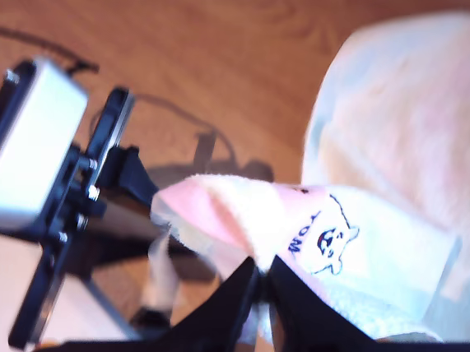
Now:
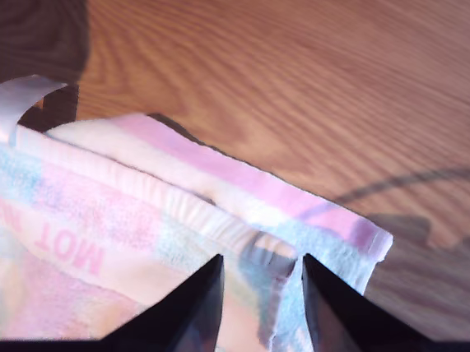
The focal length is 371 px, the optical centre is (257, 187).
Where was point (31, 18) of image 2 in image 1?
[288, 18]
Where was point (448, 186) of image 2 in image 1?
out of view
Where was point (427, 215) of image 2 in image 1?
out of view
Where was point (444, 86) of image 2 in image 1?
out of view
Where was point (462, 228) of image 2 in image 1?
out of view
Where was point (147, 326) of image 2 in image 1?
on the gripper
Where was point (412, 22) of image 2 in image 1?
out of view
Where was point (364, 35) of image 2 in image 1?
out of view
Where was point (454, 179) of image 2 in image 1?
out of view
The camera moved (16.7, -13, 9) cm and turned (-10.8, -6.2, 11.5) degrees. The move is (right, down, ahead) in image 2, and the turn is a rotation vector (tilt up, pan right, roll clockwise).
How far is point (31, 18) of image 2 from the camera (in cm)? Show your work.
In image 1: (288, 18)
Lens distortion: small
Without the rotation = (288, 18) rotated by (10.8, 6.2, -11.5) degrees = (288, -85)
Disparity in x = 288 − 31 = 257 px
Pixels from centre = 288 − 257 = 31 px
Depth = (focal length × move right − pixels from centre × move ahead) / disparity = (371 × 16.7 − 31 × 9) / 257 = (6195.7 − 279) / 257 = 5916.7 / 257 = 23.0 cm
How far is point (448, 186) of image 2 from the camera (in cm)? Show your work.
In image 1: out of view, so can't triangulate
Depth ≈ 14.2 cm
